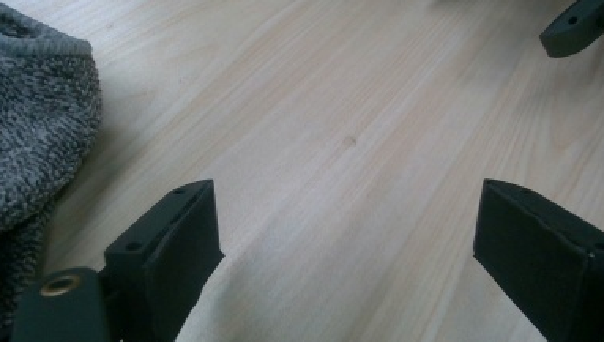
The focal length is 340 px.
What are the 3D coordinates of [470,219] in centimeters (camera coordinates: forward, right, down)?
(13.9, 7.0, 2.0)

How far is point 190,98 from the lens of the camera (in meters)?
0.161

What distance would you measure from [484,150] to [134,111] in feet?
0.528

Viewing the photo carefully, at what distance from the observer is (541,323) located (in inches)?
2.71

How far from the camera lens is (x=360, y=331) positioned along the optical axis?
11.5cm

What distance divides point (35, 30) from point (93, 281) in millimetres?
125

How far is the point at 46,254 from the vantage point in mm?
122

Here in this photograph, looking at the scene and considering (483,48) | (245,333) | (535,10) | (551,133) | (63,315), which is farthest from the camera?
(535,10)

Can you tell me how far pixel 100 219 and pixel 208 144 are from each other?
5.0 centimetres

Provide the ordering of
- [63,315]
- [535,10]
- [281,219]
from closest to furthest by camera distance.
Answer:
1. [63,315]
2. [281,219]
3. [535,10]

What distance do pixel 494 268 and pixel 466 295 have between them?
4.6 centimetres

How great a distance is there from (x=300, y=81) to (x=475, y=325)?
0.421ft

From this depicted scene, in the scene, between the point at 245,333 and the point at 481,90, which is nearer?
the point at 245,333

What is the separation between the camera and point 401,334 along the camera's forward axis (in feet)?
0.379

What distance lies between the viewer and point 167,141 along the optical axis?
14.9 centimetres

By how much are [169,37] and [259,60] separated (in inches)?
1.93

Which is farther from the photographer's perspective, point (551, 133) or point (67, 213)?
point (551, 133)

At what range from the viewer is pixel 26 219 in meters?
0.118

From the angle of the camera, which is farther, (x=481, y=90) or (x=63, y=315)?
(x=481, y=90)

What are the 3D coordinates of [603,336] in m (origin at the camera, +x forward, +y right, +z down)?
(0.061, 0.056, 0.031)

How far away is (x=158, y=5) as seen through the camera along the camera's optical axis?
0.629 ft

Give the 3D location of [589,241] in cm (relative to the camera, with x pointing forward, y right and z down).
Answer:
(6.1, 5.3, 1.3)

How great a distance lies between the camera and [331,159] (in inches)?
5.86
